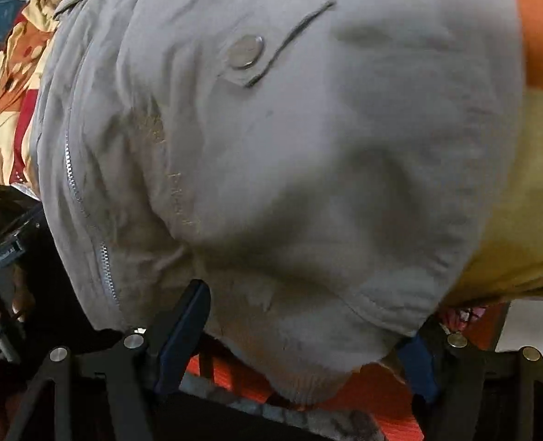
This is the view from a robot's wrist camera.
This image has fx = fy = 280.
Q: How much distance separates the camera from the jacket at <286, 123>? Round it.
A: 9 cm.
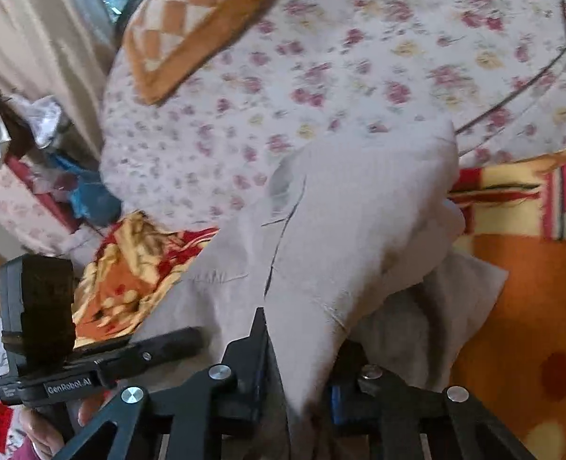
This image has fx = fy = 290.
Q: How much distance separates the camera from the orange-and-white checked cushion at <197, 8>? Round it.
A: 37 cm.
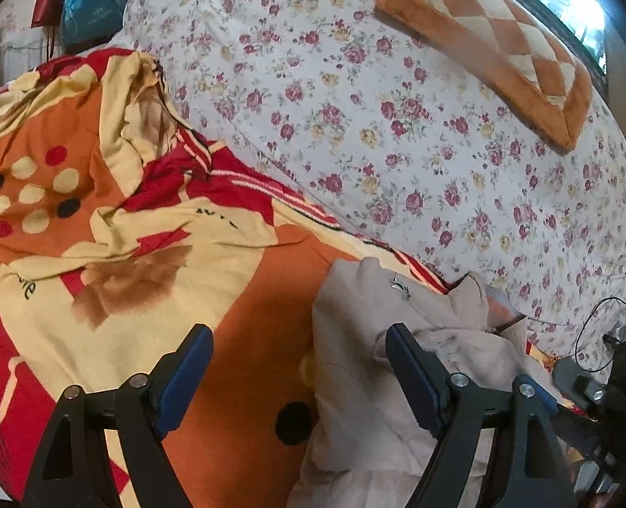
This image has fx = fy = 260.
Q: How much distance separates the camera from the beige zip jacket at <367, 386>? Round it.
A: 17 cm.
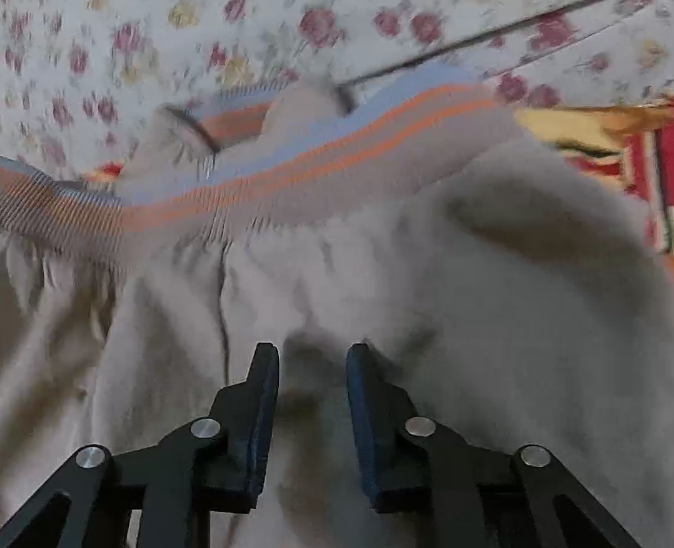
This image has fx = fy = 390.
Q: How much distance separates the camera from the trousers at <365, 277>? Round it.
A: 13 cm.
